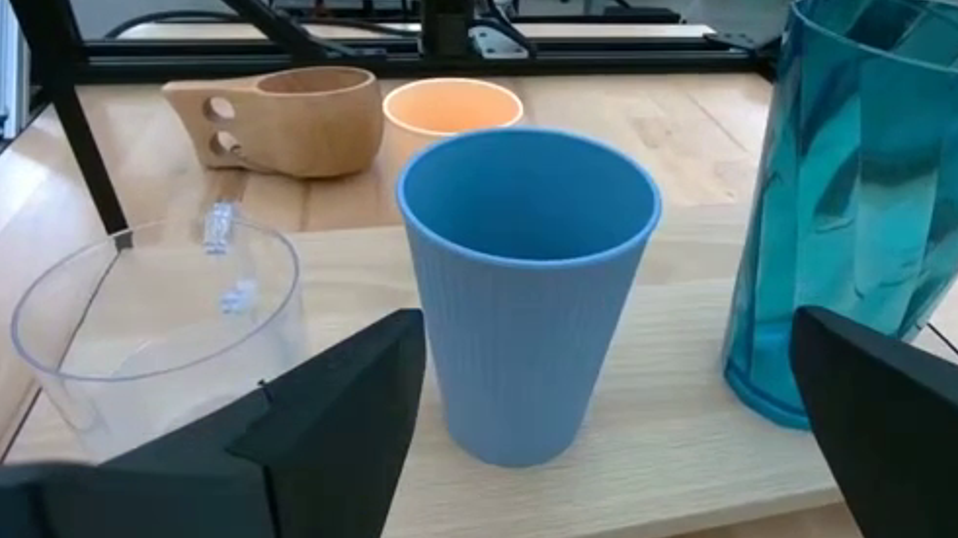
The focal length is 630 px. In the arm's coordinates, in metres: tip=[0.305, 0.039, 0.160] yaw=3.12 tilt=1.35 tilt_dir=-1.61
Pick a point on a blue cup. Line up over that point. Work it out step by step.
Blue cup: at (527, 201)
Where the gripper would land: below the picture
Gap right in the picture ≈ -0.016 m
Gap up in the picture ≈ 0.126 m
Picture right, in the arm's axes = (cos(yaw), sin(yaw)) = (cos(3.12), sin(3.12)) = (-1.000, 0.022)
Picture up, in the arm's axes = (-sin(yaw), cos(yaw)) = (-0.022, -1.000)
Move = gap right × picture right + gap up × picture up = -0.016 × (-1.000, 0.022) + 0.126 × (-0.022, -1.000) = (0.013, -0.126) m
Goal = tip + move = (0.305, 0.039) + (0.013, -0.126) = (0.318, -0.087) m
Distance to move = √(0.013² + (-0.126)²) = 0.127 m
Lined up before the move (within 0.02 m)? 0.127 ≥ 0.02, so no
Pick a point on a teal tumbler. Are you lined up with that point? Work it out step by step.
Teal tumbler: at (929, 98)
Where the gripper would land: below the picture
Gap right in the picture ≈ 0.091 m
Gap up in the picture ≈ 0.078 m
Picture right, in the arm's axes = (cos(yaw), sin(yaw)) = (cos(3.12), sin(3.12)) = (-1.000, 0.022)
Picture up, in the arm's axes = (-sin(yaw), cos(yaw)) = (-0.022, -1.000)
Move = gap right × picture right + gap up × picture up = 0.091 × (-1.000, 0.022) + 0.078 × (-0.022, -1.000) = (-0.093, -0.076) m
Goal = tip + move = (0.305, 0.039) + (-0.093, -0.076) = (0.212, -0.037) m
Distance to move = √((-0.093)² + (-0.076)²) = 0.120 m
Lined up (within 0.02 m)? 0.120 ≥ 0.02, so no
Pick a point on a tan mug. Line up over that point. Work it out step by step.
Tan mug: at (289, 123)
Where the gripper would land: below the picture
Gap right in the picture ≈ -0.185 m
Gap up in the picture ≈ 0.326 m
Picture right, in the arm's axes = (cos(yaw), sin(yaw)) = (cos(3.12), sin(3.12)) = (-1.000, 0.022)
Picture up, in the arm's axes = (-sin(yaw), cos(yaw)) = (-0.022, -1.000)
Move = gap right × picture right + gap up × picture up = -0.185 × (-1.000, 0.022) + 0.326 × (-0.022, -1.000) = (0.178, -0.330) m
Goal = tip + move = (0.305, 0.039) + (0.178, -0.330) = (0.483, -0.291) m
Distance to move = √(0.178² + (-0.330)²) = 0.375 m
Lined up before the move (within 0.02 m)? 0.375 ≥ 0.02, so no
